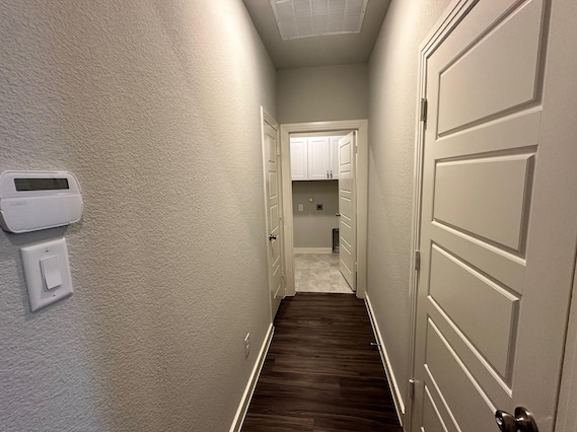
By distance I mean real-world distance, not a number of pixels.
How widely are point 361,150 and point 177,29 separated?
222 cm

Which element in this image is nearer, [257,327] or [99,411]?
[99,411]

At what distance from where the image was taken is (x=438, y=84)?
1.03m

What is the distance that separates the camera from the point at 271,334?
2394 mm

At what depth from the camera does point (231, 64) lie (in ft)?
4.90

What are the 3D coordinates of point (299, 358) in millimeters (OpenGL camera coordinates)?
(96, -1195, -2125)

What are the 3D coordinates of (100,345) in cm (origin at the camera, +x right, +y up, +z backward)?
(-45, -31, -61)

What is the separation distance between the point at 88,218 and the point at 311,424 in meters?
1.72

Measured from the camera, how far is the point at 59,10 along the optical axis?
20.5 inches

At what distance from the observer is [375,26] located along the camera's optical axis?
2046 mm

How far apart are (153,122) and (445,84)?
1.08 m

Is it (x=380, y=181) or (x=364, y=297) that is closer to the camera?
(x=380, y=181)

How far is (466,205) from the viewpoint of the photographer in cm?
84

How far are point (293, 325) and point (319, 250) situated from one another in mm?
2523

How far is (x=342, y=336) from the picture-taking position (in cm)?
239

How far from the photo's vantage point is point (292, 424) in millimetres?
1568

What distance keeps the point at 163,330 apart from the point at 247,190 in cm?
111

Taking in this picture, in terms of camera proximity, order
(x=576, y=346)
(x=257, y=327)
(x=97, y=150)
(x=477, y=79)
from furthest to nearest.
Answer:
(x=257, y=327) → (x=477, y=79) → (x=97, y=150) → (x=576, y=346)

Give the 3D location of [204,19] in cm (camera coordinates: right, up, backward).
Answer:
(-38, 90, -116)

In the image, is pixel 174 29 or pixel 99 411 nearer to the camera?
pixel 99 411

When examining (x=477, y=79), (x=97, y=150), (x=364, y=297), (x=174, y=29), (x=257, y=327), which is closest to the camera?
(x=97, y=150)

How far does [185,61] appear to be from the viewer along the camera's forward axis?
0.99 meters

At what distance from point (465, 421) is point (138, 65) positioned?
155 centimetres
